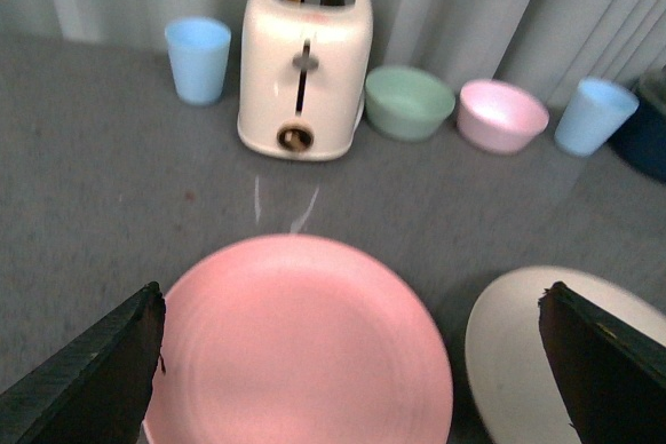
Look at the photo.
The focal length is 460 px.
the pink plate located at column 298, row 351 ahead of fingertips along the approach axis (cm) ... 18.0
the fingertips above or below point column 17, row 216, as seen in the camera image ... below
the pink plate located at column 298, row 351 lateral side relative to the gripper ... left
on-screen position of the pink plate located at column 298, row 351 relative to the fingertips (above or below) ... below
